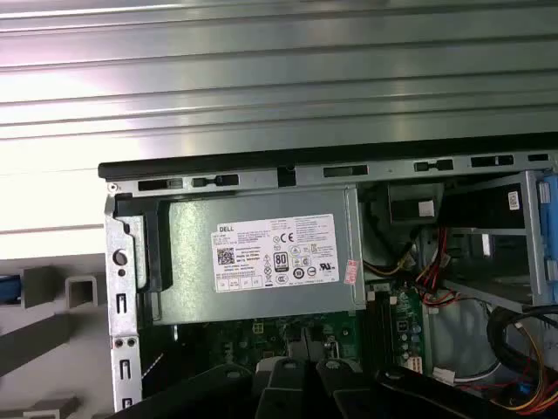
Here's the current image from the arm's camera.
Query: What is the depth value of the spot at (252, 268)?
Result: 21 cm.
Query: Quick sanity check: the spot at (13, 306) more than 20 cm out from the camera?
Result: Yes.
Query: distance from camera to the spot at (361, 101)?
Result: 38 cm.
Query: I'd like the distance from the camera to the spot at (379, 249).
Result: 37 cm.
Query: How far from the camera would you say the spot at (36, 35) is?
Result: 38 cm.
